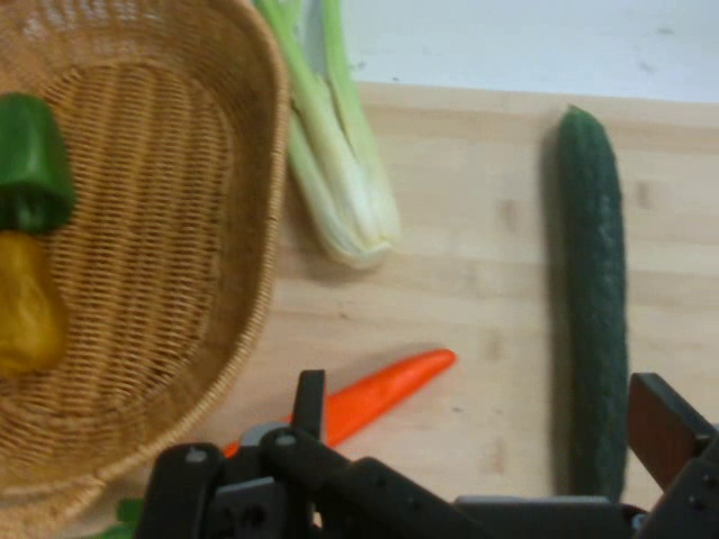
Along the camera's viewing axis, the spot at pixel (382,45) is 54.0 centimeters out.
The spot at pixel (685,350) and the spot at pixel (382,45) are 31.7 centimeters apart.
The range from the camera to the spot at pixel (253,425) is 43.8 centimeters.
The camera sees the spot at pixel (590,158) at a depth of 46.1 centimeters.
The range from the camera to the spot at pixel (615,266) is 43.4 centimeters.
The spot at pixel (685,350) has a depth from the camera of 45.6 centimeters.
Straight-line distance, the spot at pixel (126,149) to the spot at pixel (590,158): 32.7 centimeters.
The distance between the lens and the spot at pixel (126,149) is 49.6 centimeters.
